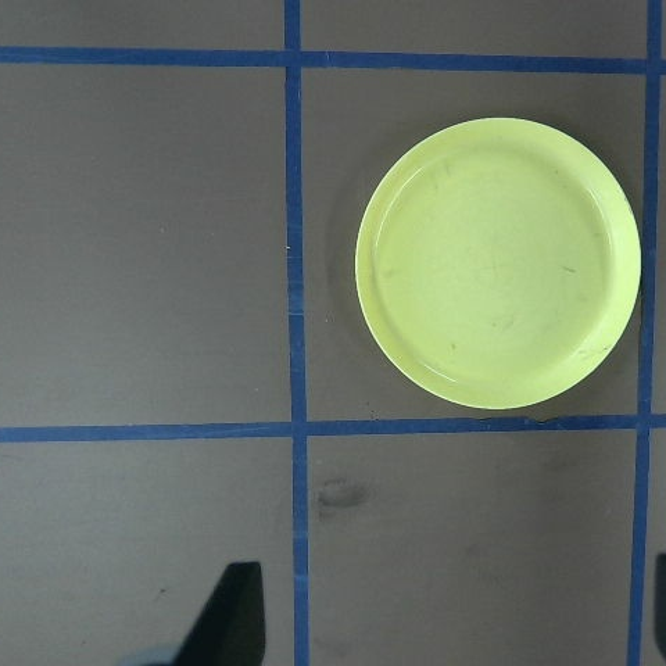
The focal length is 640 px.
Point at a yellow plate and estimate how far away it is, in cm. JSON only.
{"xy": [500, 243], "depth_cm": 42.7}
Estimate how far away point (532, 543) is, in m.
0.454
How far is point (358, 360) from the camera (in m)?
0.430
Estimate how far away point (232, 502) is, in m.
0.433
